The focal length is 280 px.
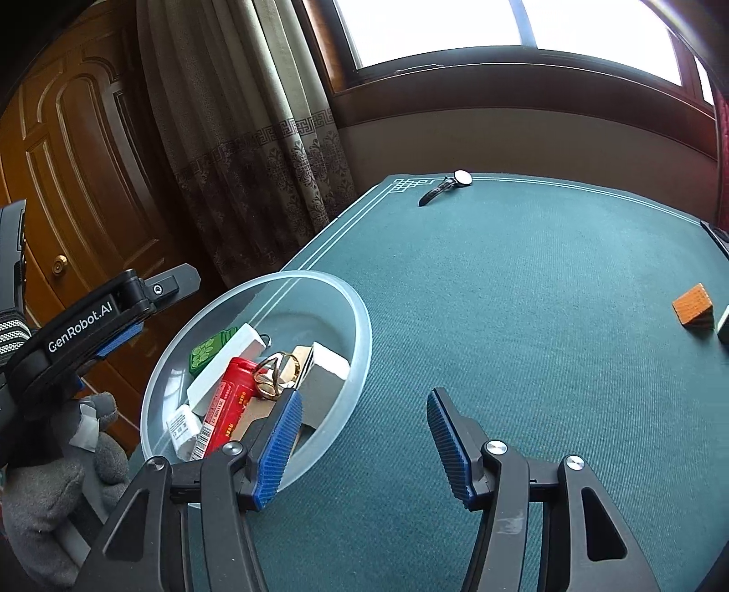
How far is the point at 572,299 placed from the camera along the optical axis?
0.19m

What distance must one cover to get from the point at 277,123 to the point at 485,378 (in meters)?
0.78

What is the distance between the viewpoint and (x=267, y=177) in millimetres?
760

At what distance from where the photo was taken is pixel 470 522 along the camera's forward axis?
112 mm

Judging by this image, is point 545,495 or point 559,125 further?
point 559,125

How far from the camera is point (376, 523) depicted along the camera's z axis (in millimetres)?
125

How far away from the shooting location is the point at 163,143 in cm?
61.9

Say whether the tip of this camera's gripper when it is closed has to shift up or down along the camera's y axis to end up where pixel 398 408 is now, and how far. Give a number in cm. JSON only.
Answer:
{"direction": "down", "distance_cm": 2.1}

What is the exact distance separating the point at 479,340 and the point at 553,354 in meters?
0.06

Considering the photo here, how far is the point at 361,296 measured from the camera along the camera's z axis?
27.0cm

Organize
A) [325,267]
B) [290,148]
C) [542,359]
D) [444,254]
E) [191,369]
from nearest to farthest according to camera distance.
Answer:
[542,359] < [191,369] < [444,254] < [325,267] < [290,148]

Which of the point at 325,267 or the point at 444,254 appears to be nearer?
the point at 444,254

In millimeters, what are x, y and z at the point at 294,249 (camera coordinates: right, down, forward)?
(-245, -241, 913)

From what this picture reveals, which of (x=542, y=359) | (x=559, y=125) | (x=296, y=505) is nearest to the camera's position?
(x=296, y=505)

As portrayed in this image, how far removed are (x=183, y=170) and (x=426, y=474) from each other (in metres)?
1.05

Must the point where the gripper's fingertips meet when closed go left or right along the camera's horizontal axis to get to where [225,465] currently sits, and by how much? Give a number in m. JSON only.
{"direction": "left", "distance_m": 0.042}

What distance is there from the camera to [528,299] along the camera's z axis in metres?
0.21

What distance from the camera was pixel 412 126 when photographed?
1.935 feet

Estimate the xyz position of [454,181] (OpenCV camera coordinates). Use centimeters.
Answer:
(14.1, -22.3, 39.4)

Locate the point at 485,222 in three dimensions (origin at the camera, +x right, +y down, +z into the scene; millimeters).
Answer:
(147, -120, 308)

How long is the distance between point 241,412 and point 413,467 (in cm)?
11.7

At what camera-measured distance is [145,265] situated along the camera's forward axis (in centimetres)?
82.5

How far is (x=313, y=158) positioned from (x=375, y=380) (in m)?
0.72

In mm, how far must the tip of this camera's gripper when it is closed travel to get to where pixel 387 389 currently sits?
62

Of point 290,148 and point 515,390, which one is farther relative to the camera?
point 290,148

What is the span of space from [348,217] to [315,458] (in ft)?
1.23

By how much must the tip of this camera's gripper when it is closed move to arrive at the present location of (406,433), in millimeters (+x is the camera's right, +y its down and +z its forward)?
(23, 33, 32)
